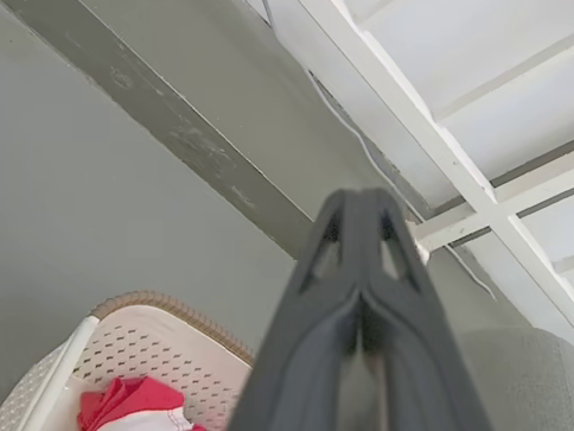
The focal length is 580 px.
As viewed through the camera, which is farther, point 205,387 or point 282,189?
point 282,189

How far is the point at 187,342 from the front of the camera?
514mm

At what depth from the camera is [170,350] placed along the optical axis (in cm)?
52.5

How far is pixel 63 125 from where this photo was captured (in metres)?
0.657

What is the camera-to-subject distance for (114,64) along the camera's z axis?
69.3cm

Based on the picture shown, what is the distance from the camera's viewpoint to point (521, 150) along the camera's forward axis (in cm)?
113.9

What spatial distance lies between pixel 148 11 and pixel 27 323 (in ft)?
1.334

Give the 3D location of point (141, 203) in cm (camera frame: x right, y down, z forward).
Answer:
(-16.9, -1.5, 69.6)

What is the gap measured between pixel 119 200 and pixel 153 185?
57mm

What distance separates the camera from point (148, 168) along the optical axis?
2.389 feet

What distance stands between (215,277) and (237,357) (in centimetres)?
22.4

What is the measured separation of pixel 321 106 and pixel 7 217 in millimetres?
570

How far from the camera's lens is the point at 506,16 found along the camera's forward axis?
963 millimetres

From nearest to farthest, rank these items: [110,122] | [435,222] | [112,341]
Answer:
[112,341] → [110,122] → [435,222]

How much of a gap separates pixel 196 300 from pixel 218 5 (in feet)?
1.508

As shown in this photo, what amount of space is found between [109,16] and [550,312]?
1.143m

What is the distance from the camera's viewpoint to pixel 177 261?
0.704 meters

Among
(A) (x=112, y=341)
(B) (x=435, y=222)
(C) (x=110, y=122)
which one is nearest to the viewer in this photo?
(A) (x=112, y=341)

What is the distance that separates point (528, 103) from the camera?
3.493 ft

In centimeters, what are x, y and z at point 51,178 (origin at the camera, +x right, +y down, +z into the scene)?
(-24.2, -3.9, 61.9)

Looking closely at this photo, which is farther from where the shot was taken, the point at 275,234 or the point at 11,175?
the point at 275,234

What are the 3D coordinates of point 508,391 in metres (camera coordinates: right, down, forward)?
(0.242, 0.192, 0.627)
